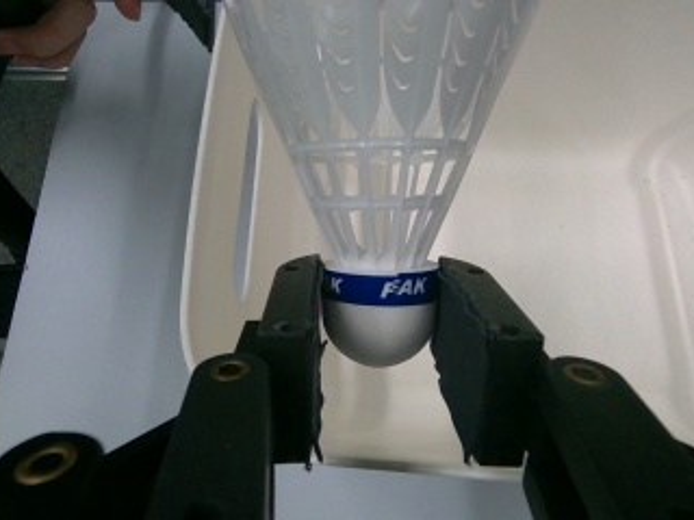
How far is the spot at (560, 421) from where the picture was taken (m)?
0.062 m
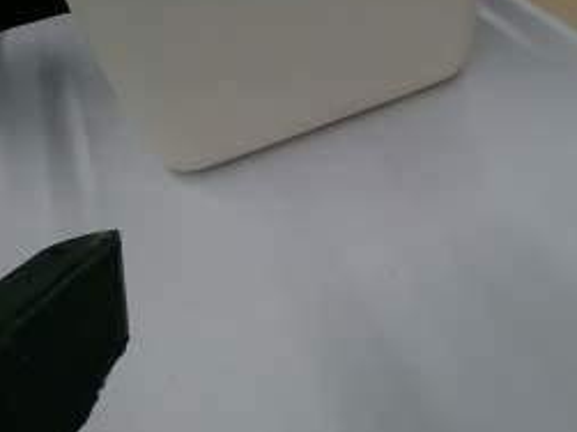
How far is the spot at (320, 364) from where the picture was taken (m)?
0.245 m
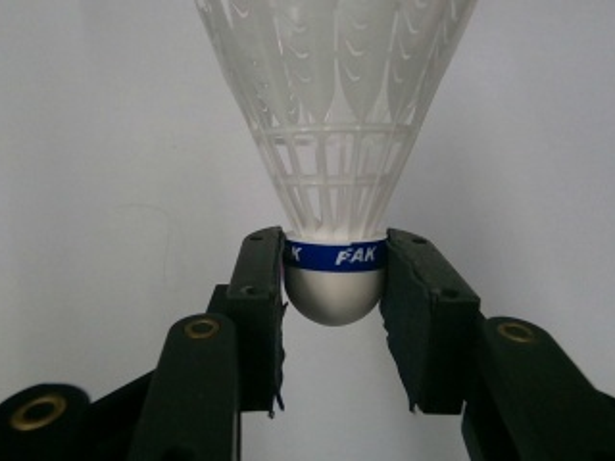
How far is the spot at (118, 177) from where the picture was taken (m)?
0.248 m
